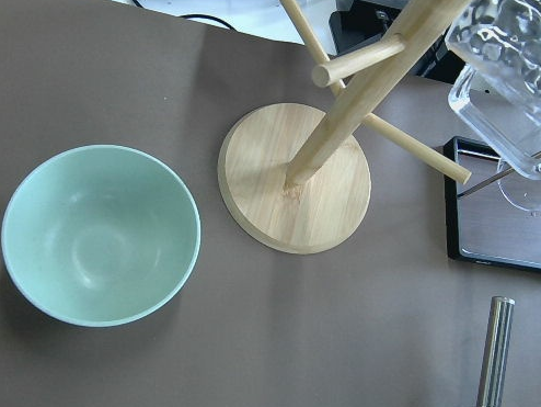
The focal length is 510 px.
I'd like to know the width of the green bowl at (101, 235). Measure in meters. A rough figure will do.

0.13 m

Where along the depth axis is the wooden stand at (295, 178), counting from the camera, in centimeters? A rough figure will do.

45 cm

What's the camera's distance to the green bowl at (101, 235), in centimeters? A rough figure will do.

40 cm

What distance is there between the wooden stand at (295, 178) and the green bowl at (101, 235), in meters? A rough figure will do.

0.17 m

